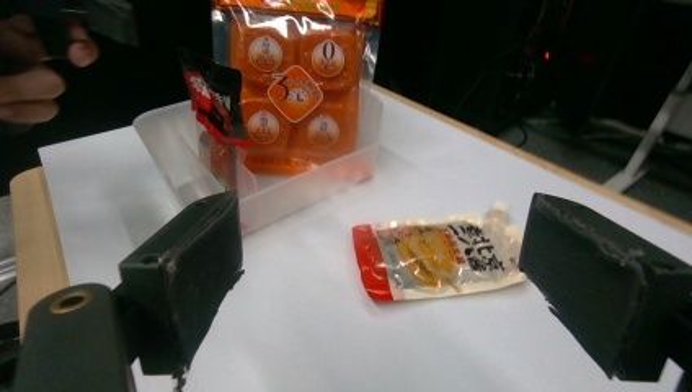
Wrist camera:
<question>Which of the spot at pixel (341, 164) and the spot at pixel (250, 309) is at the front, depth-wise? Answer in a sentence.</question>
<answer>Weighing the spot at pixel (341, 164) against the spot at pixel (250, 309) for camera distance, the nearer is the spot at pixel (250, 309).</answer>
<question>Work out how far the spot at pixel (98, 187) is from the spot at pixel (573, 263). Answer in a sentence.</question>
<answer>The actual distance between the spot at pixel (98, 187) and the spot at pixel (573, 263) is close to 48.0 cm.</answer>
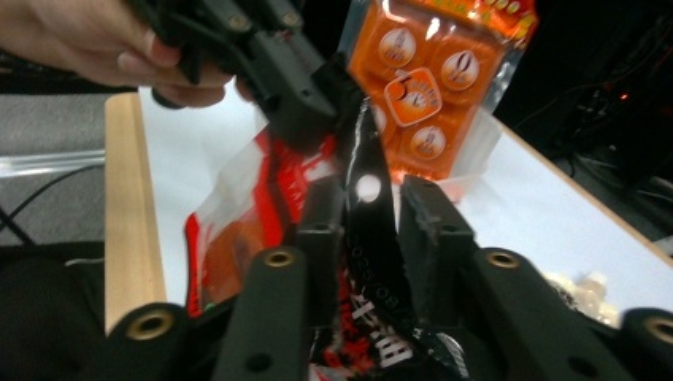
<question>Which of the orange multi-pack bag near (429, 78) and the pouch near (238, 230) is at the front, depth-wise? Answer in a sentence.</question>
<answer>Weighing the orange multi-pack bag near (429, 78) against the pouch near (238, 230) for camera distance, the nearer is the pouch.</answer>
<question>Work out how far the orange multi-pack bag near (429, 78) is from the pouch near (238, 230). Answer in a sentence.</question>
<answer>The actual distance between the orange multi-pack bag near (429, 78) and the pouch near (238, 230) is close to 28.1 cm.</answer>
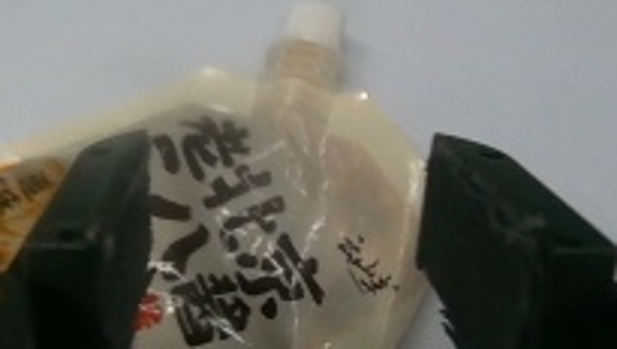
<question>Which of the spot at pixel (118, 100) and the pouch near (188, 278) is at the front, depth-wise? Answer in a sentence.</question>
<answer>Weighing the spot at pixel (118, 100) against the pouch near (188, 278) for camera distance, the nearer is the pouch near (188, 278).</answer>
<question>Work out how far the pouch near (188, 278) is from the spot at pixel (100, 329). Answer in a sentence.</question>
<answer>The actual distance between the pouch near (188, 278) and the spot at pixel (100, 329) is close to 7.2 cm.</answer>
